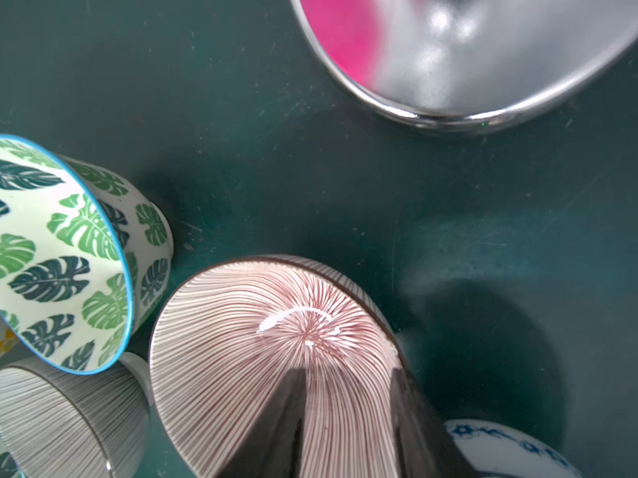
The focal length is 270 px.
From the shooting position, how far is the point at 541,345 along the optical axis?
0.422ft

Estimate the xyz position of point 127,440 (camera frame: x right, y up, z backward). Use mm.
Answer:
(-124, -122, -187)

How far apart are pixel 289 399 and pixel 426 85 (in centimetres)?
11.7

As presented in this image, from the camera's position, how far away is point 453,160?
124 millimetres

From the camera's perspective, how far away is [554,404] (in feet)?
0.437

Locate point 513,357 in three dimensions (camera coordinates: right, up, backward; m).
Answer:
(0.102, -0.058, -0.134)

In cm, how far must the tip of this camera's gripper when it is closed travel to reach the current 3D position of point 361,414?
4.6

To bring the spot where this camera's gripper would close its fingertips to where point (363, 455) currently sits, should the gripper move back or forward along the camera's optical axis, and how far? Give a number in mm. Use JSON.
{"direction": "forward", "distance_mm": 28}

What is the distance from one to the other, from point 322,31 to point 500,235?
4.63 inches

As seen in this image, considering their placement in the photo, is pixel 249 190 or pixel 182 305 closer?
pixel 182 305

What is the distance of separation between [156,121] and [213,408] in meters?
0.160

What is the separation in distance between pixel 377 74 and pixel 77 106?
0.684ft

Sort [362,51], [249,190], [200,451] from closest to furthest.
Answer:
[362,51] < [200,451] < [249,190]

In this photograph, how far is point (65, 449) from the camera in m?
0.216

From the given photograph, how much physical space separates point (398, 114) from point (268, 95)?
0.243 ft

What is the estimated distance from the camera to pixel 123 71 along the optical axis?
0.176 meters

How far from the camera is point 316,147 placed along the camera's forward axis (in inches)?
5.70

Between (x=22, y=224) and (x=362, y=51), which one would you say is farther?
(x=22, y=224)

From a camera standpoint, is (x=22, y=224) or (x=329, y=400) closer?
(x=329, y=400)

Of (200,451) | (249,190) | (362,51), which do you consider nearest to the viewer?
(362,51)

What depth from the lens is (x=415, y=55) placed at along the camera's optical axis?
103mm

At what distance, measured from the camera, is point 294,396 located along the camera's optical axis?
0.088 meters

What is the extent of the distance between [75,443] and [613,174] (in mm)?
367

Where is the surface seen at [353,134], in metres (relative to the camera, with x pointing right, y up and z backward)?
(0.018, 0.050, -0.137)

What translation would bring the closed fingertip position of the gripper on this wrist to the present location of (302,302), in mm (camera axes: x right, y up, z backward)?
(-15, 19, -41)

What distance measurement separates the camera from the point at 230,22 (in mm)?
146

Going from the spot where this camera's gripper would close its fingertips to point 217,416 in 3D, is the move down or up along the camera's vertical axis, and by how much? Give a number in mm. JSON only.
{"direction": "down", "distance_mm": 32}
